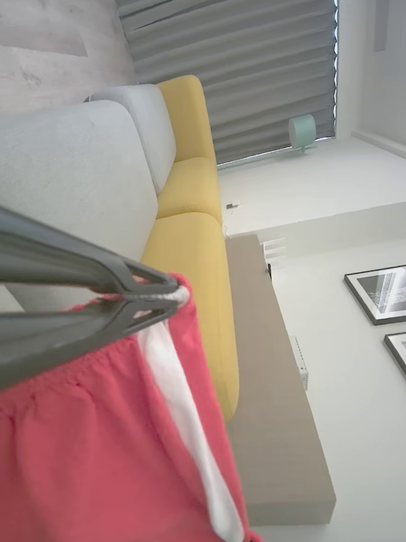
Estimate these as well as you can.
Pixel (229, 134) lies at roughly 329 cm from the camera.
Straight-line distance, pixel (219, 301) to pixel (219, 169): 258 cm.
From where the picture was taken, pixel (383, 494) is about 84 cm away.
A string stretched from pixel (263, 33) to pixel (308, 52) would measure 49 cm.
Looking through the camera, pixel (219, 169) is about 322 cm away.
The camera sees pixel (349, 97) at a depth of 307 cm.
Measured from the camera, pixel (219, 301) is 96 cm away.
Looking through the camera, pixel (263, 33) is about 279 cm away.
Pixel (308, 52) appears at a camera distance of 289 cm.
